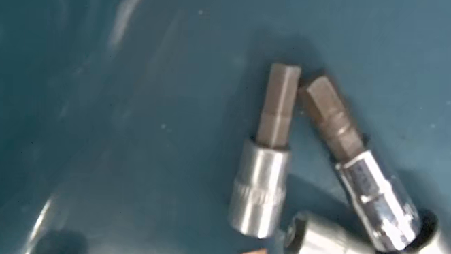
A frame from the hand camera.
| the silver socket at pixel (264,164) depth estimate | 94 millimetres |
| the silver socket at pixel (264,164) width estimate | 11 millimetres |
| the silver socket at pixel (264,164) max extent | 19 millimetres |
